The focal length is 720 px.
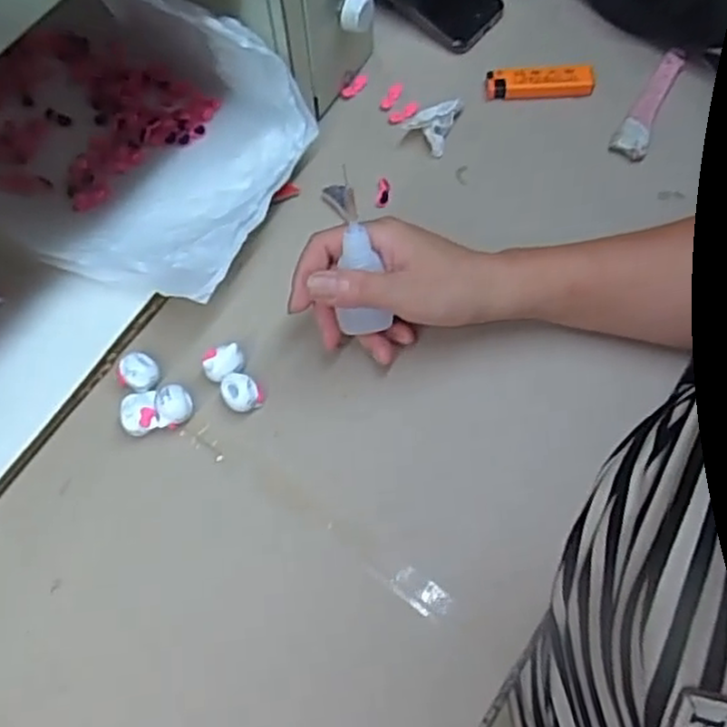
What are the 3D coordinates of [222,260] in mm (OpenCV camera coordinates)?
(-90, -66, 461)

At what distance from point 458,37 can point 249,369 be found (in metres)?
0.330

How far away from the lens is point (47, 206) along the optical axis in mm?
516

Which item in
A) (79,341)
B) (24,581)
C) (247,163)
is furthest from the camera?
(247,163)

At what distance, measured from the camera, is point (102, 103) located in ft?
1.791

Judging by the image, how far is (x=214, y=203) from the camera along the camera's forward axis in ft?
1.653

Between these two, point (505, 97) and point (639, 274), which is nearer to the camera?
point (639, 274)

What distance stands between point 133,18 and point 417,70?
22.0 centimetres

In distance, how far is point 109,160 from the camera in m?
0.524

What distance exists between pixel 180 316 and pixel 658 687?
35.3 cm

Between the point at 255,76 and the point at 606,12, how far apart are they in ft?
0.996

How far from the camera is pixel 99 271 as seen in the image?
0.467 metres

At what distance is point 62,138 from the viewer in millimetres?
538

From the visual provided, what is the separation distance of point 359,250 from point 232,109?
0.644ft

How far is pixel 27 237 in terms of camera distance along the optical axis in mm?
483

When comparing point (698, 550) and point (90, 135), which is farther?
point (90, 135)

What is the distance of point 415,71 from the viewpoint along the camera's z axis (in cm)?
58.3

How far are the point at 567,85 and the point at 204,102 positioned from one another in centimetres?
28.1

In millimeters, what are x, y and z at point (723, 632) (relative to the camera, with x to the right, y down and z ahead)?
(132, 99, 264)

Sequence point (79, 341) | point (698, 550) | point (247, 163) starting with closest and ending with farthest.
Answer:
point (698, 550) → point (79, 341) → point (247, 163)

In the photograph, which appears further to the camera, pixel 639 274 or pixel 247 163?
pixel 247 163

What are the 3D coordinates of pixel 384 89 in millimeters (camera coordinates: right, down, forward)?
(17, -219, 577)

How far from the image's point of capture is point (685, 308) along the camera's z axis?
17.49 inches
